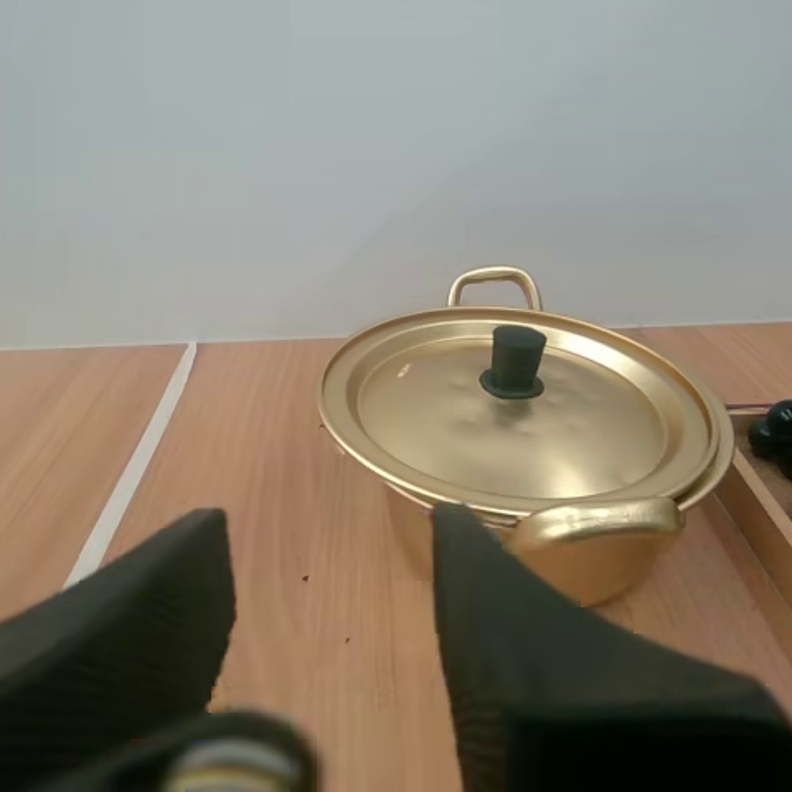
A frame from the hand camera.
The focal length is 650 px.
How long is it, the black knob, in centimeters? Use a full sentence. At full length, the black knob measures close to 3.2cm.
Tell me the width of the black knob in the real world. (Unit: centimeters) Use a full sentence. The estimated width of the black knob is 2.1cm.
what is distance of the black knob to the camera
(Unit: centimeters) Use a full sentence. The black knob is at a depth of 26.7cm.
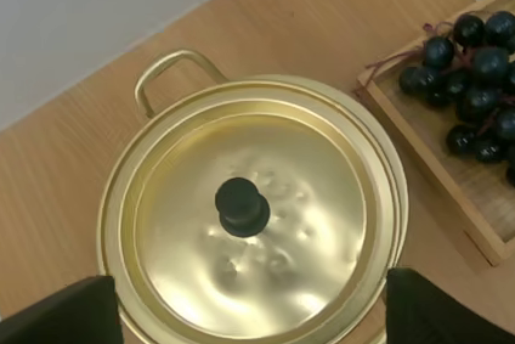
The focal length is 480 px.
what is distance of the grapes to the camera
(Unit: centimeters) Use a full sentence. The grapes is at a depth of 30.1cm.
